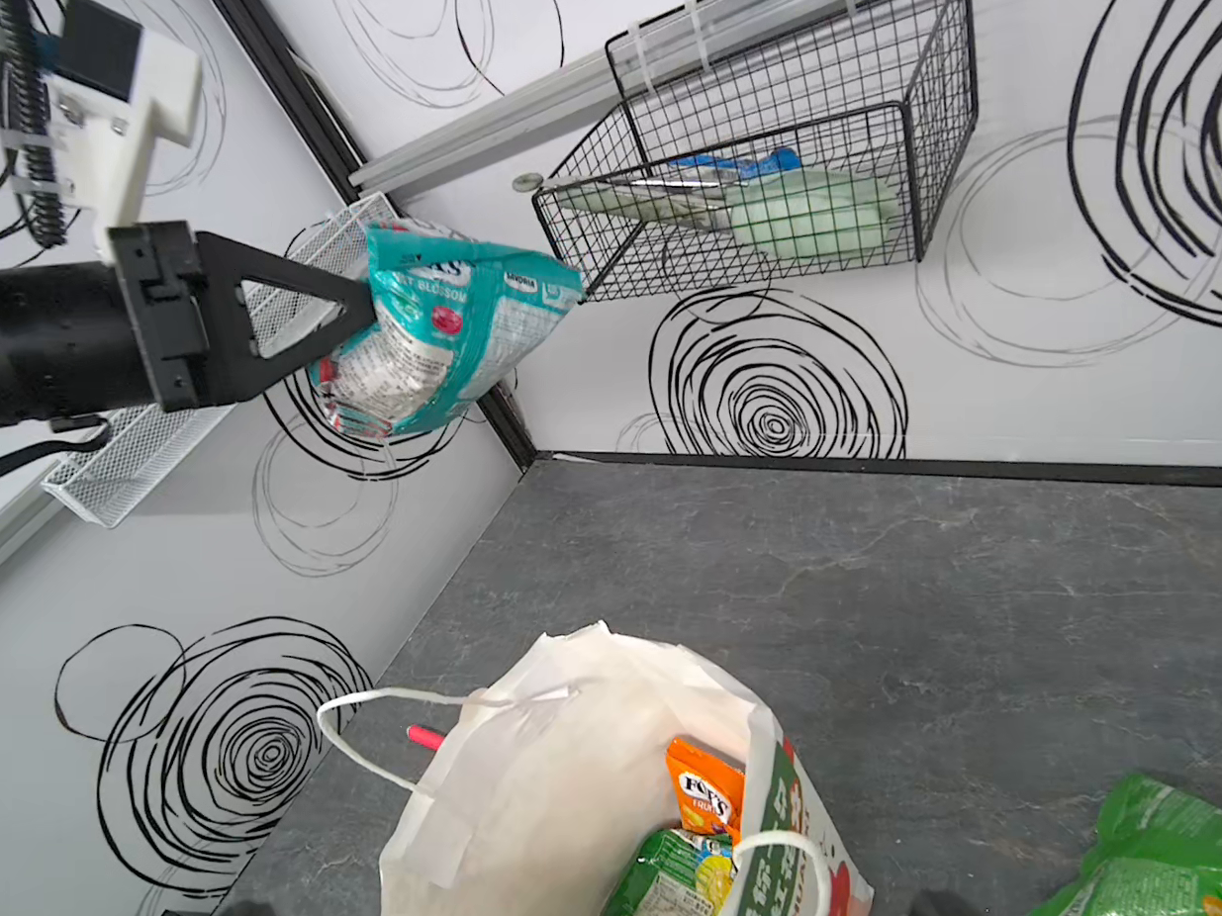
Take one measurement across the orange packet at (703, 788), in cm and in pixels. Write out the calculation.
Physical span ≈ 5.4 cm
Edge pixels: (698, 833), (708, 747)
Apparent span = sqrt((708 - 698)^2 + (833 - 747)^2) = 87 px
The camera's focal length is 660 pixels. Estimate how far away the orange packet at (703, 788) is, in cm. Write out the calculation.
Depth = focal length * physical span / apparent span = 660 * 5.4 / 87 = 41.0 cm
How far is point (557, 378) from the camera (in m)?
0.954
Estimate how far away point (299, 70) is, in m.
0.754
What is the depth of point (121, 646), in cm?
70.1
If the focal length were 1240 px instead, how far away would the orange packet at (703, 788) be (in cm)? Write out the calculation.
Depth = focal length * physical span / apparent span = 1240 * 5.4 / 87 = 77.0 cm
